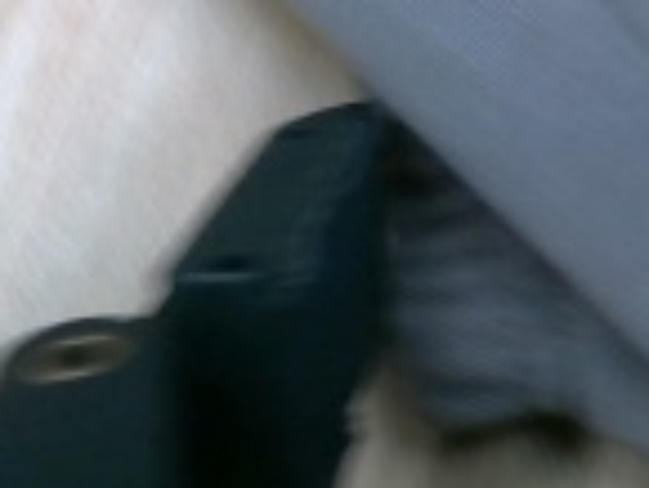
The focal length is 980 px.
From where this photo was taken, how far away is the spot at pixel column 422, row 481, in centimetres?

10.7

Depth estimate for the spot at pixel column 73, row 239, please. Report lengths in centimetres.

12.6

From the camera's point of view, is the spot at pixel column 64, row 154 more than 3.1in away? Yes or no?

Yes.

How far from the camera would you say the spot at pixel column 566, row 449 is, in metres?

0.095

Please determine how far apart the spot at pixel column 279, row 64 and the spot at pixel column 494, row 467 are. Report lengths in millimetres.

49

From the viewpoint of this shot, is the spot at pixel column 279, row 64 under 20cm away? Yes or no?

Yes.

